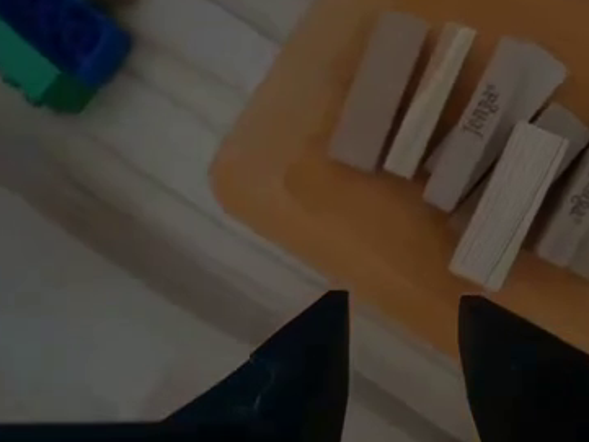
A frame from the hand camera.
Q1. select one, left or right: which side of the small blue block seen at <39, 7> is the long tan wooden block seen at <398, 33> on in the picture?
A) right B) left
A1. A) right

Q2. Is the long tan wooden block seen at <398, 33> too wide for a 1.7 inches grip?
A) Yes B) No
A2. B) No

